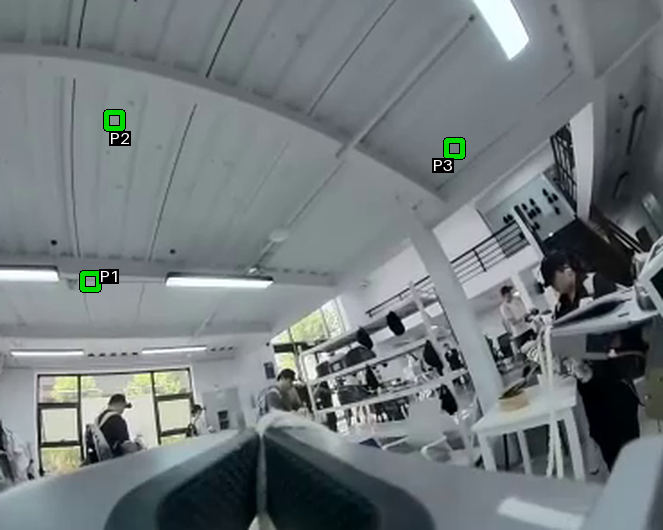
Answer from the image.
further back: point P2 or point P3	point P3
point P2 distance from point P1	2.07 meters
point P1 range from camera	2.28 meters
